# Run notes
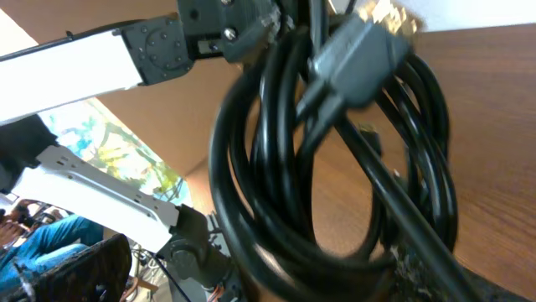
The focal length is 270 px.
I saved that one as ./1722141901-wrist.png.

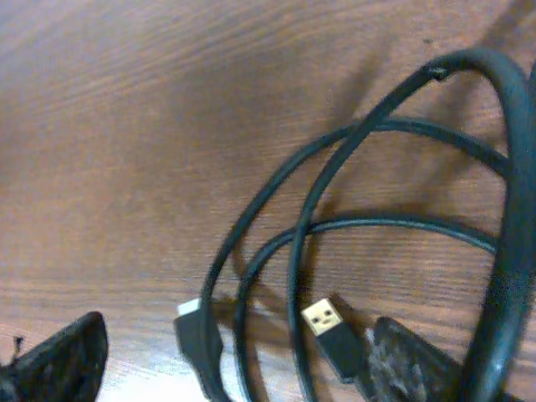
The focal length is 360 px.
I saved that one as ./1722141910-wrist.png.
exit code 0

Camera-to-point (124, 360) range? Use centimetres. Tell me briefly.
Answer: Estimated at 21.7 cm.
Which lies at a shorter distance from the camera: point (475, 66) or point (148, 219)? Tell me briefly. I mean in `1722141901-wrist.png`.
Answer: I'd say point (148, 219).
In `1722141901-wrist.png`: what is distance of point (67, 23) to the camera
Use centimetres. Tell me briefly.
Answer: About 70.2 cm from the camera.
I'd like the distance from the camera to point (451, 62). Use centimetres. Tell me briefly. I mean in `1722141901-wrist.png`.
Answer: Approximately 58.3 cm.
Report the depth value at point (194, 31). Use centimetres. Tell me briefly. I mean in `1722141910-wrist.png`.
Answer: Roughly 23.3 cm.
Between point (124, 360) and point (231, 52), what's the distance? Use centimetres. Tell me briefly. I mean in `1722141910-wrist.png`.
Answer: It's about 19.9 cm.
